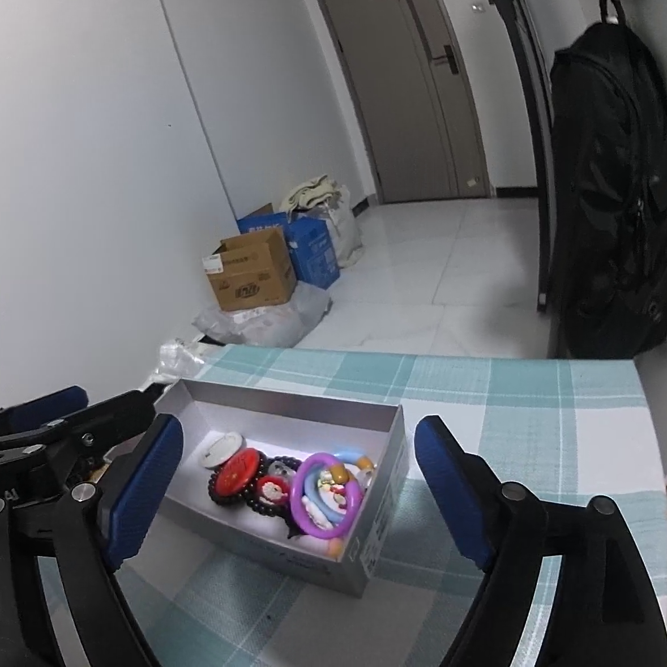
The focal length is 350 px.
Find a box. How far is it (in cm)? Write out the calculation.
Pixel: (251, 272)
Edges: (210, 282), (290, 262)
Apparent size = √((290 - 210)² + (282 - 262)²) = 82 px
Real size ≈ 28.3 cm
Depth = focal length · real size / apparent size = 350 · 28.3 / 82 = 120.8 cm
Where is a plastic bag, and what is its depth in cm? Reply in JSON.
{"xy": [283, 325], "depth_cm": 110.3}
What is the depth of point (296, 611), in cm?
14.4
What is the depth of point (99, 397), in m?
0.913
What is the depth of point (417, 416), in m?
0.248
